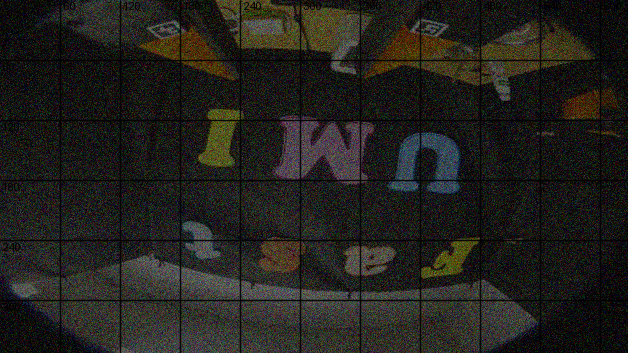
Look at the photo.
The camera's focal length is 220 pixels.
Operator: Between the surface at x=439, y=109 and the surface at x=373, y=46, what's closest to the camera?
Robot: the surface at x=373, y=46
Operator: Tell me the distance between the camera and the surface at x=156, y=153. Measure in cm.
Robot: 72.6 centimeters
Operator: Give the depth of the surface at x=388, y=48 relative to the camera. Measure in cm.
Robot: 9.2 centimeters
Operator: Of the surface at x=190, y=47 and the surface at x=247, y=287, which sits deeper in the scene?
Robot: the surface at x=247, y=287
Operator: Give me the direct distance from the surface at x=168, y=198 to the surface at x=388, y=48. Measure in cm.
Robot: 95.6 centimeters
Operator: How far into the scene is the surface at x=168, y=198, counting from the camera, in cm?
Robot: 75.8 centimeters
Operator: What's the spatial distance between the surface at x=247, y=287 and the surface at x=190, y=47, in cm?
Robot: 106.3 centimeters
